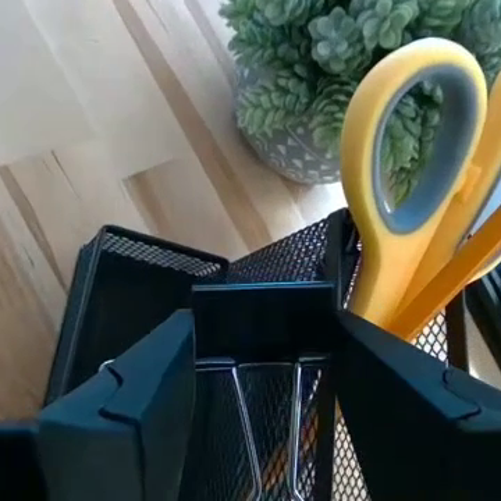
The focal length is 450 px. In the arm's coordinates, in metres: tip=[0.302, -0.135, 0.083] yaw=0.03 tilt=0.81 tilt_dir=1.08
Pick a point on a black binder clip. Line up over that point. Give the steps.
Black binder clip: pixel (262, 323)
Spot straight below the gripper: (269, 327)
Error right in the image ≈ -0.006 m
Error up in the image ≈ 0.000 m
Image right, in the arm's axes = (cos(yaw), sin(yaw)) = (cos(0.03), sin(0.03)) = (1.000, 0.030)
Image up, in the arm's axes = (-sin(yaw), cos(yaw)) = (-0.030, 1.000)
Move = error right · image right + error up · image up = -0.006 · (1.000, 0.030) + 0.000 · (-0.030, 1.000) = (-0.006, 0.000) m
Goal = tip + move = (0.302, -0.135) + (-0.006, 0.000) = (0.296, -0.135) m
Length of the move = √((-0.006)² + 0.000²) = 0.006 m
Lined up before moving (within 0.02 m)? 0.006 < 0.02, so yes
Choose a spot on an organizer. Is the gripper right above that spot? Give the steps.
Organizer: pixel (137, 284)
Spot straight below the gripper: (269, 327)
Error right in the image ≈ -0.007 m
Error up in the image ≈ 0.030 m
Image right, in the arm's axes = (cos(yaw), sin(yaw)) = (cos(0.03), sin(0.03)) = (1.000, 0.030)
Image up, in the arm's axes = (-sin(yaw), cos(yaw)) = (-0.030, 1.000)
Move = error right · image right + error up · image up = -0.007 · (1.000, 0.030) + 0.030 · (-0.030, 1.000) = (-0.008, 0.030) m
Goal = tip + move = (0.302, -0.135) + (-0.008, 0.030) = (0.294, -0.105) m
Length of the move = √((-0.008)² + 0.030²) = 0.031 m
Lined up (within 0.02 m)? 0.031 ≥ 0.02, so no
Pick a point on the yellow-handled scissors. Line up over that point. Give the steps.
Yellow-handled scissors: pixel (440, 153)
Spot straight below the gripper: (269, 327)
Error right in the image ≈ 0.036 m
Error up in the image ≈ 0.045 m
Image right, in the arm's axes = (cos(yaw), sin(yaw)) = (cos(0.03), sin(0.03)) = (1.000, 0.030)
Image up, in the arm's axes = (-sin(yaw), cos(yaw)) = (-0.030, 1.000)
Move = error right · image right + error up · image up = 0.036 · (1.000, 0.030) + 0.045 · (-0.030, 1.000) = (0.035, 0.046) m
Goal = tip + move = (0.302, -0.135) + (0.035, 0.046) = (0.337, -0.089) m
Length of the move = √(0.035² + 0.046²) = 0.058 m
Lined up before moving (within 0.02 m)? 0.058 ≥ 0.02, so no
